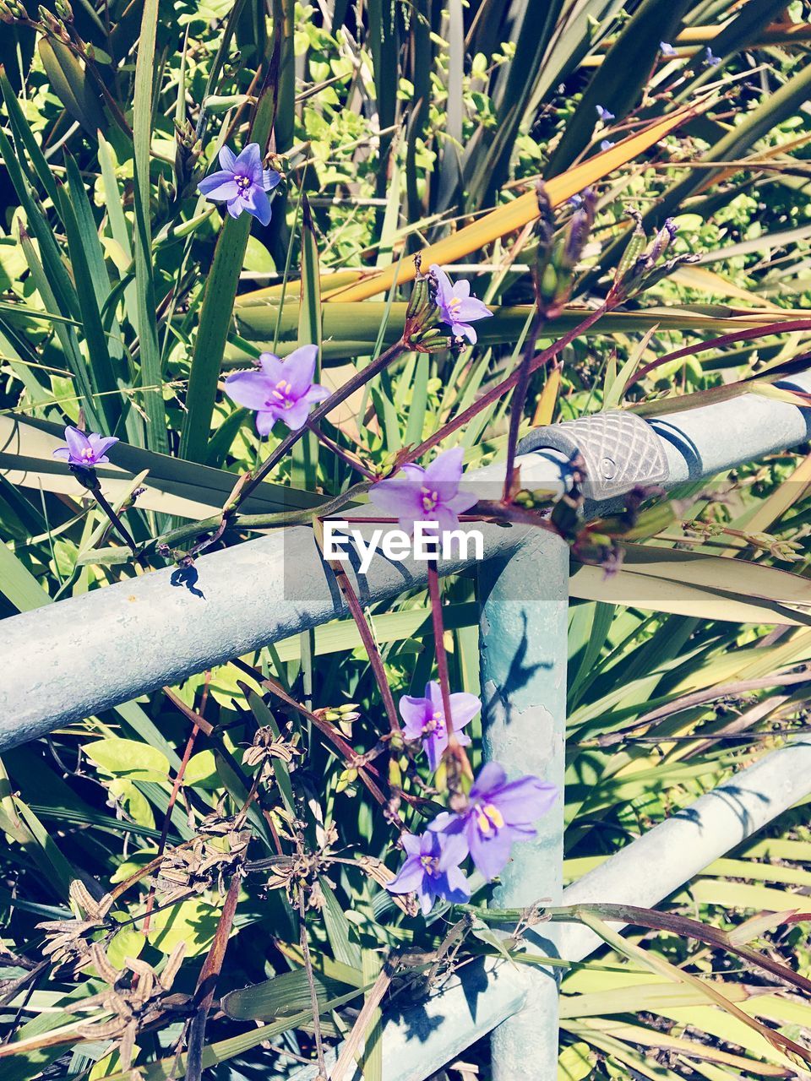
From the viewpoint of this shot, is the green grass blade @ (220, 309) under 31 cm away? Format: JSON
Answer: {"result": false}
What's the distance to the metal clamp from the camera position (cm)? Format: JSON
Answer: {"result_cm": 51.0}
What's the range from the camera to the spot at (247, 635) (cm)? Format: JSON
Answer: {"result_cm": 44.1}
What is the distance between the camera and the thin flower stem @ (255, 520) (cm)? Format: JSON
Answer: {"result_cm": 51.6}
